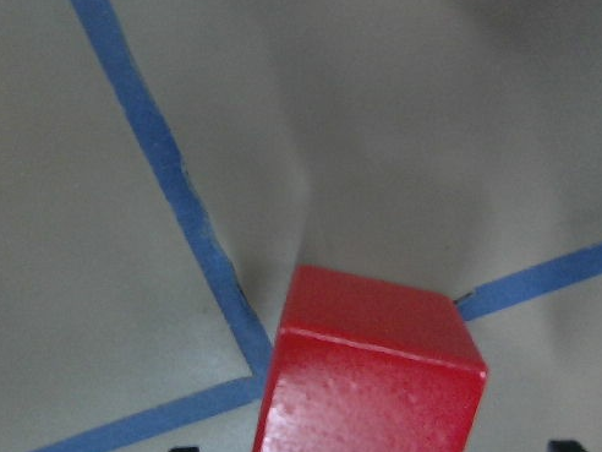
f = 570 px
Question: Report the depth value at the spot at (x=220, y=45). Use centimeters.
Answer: Roughly 16.0 centimetres

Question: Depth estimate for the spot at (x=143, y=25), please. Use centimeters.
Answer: Roughly 16.0 centimetres

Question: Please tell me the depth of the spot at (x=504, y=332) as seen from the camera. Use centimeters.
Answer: Roughly 17.4 centimetres

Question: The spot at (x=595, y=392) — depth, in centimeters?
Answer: Roughly 17.6 centimetres

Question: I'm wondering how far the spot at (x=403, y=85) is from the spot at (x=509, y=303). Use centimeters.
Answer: Roughly 7.4 centimetres

